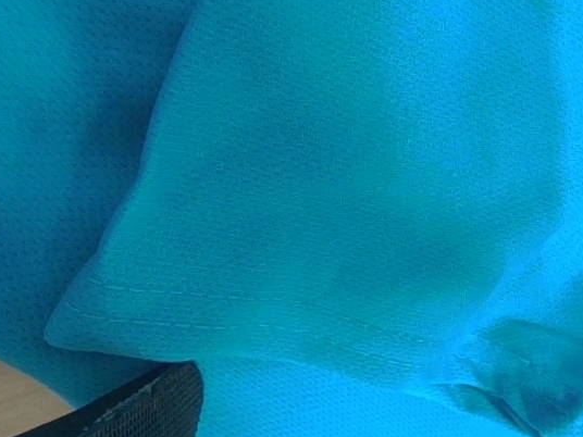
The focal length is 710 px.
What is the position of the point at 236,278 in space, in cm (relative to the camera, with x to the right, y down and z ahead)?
(-1.0, 1.2, 14.0)

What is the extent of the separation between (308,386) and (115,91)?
0.263 feet

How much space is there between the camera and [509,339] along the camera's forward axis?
0.579ft

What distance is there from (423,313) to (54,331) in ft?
0.250

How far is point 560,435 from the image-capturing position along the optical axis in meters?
0.183

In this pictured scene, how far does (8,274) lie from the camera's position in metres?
0.130

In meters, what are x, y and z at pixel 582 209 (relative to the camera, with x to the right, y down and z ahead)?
(0.071, -0.003, 0.165)

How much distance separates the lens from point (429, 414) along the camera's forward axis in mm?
187

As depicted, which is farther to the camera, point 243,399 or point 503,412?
point 503,412

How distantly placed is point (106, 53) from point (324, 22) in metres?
0.038

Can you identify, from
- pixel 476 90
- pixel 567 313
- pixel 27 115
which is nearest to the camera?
pixel 27 115

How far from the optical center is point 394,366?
6.32 inches

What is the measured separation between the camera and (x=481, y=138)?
15.0 cm

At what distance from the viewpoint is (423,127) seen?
5.66 inches

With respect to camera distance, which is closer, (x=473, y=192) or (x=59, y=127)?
(x=59, y=127)

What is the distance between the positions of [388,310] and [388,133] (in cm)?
4.0

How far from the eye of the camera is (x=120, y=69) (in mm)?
127

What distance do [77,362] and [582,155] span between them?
0.119 meters

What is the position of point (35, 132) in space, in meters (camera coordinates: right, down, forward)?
(-0.041, -0.014, 0.125)

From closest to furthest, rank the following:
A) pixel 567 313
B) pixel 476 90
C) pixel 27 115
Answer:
pixel 27 115 → pixel 476 90 → pixel 567 313

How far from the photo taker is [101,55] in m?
0.125

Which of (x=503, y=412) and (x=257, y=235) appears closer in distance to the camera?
(x=257, y=235)

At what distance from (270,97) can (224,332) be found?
4.7 centimetres
